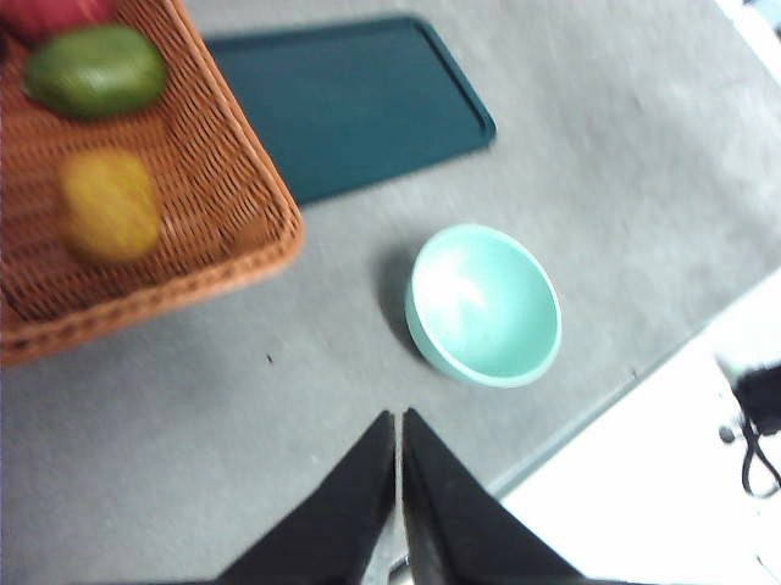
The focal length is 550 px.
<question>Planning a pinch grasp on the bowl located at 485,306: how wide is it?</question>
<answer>approx. 0.123m</answer>
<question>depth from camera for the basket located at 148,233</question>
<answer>approx. 0.316m</answer>
